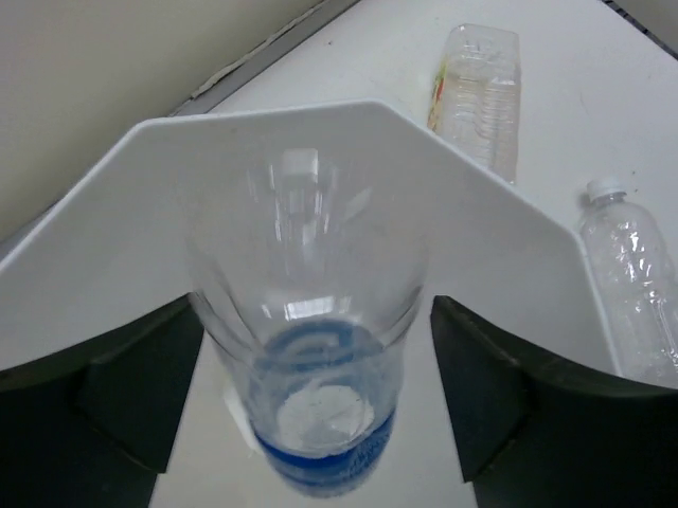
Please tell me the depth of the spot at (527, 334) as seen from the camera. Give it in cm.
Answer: 17 centimeters from the camera.
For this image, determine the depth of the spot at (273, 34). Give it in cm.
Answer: I'd estimate 50 centimeters.
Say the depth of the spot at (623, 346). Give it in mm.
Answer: 428 millimeters.
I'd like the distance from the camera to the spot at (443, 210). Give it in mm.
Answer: I'd say 191 millimeters.
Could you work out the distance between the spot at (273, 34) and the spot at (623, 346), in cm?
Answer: They're about 53 centimeters apart.
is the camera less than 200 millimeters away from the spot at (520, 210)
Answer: yes
